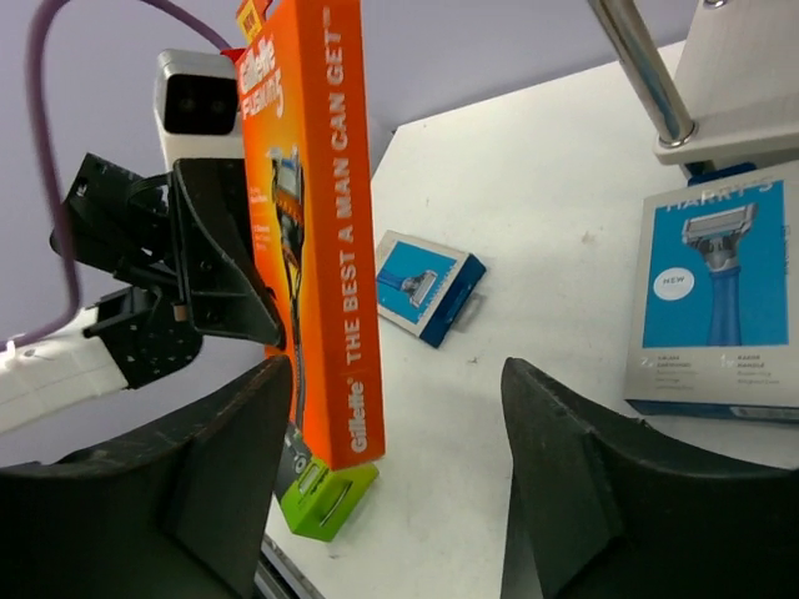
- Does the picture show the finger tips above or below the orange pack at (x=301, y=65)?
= below
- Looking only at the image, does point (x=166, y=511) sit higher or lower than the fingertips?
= lower
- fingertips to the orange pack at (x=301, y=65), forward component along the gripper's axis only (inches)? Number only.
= 3
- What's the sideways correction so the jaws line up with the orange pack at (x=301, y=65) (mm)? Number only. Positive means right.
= -29
